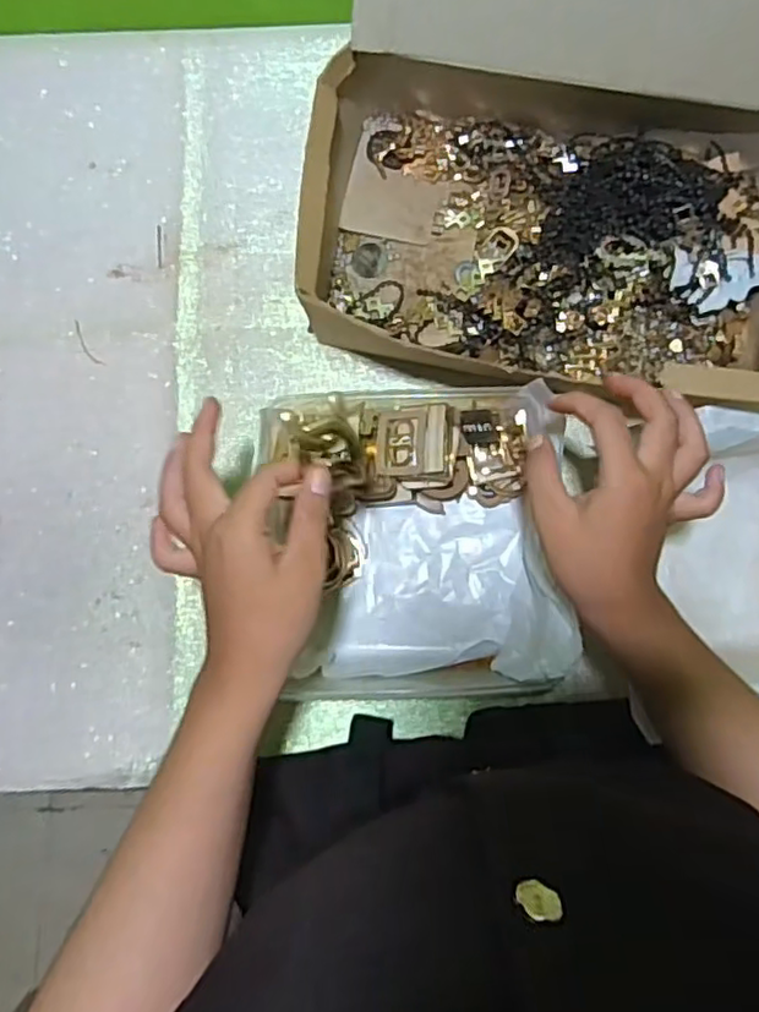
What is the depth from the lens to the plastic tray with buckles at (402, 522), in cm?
51.8
